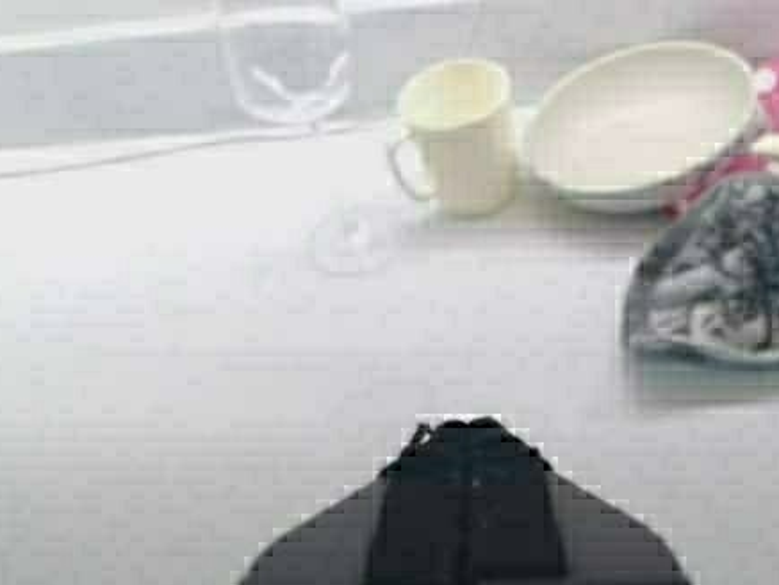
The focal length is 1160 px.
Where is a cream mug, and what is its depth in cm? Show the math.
Location: (455, 106)
Edge pixels: (452, 61), (452, 213)
Size in pixels = 213 - 61 = 152 px
True size ≈ 9.9 cm
Depth = focal length · true size / size in pixels = 1160 · 9.9 / 152 = 75.6 cm
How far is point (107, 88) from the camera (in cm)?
89.2
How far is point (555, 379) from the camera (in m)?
0.677
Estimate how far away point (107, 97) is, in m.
0.898
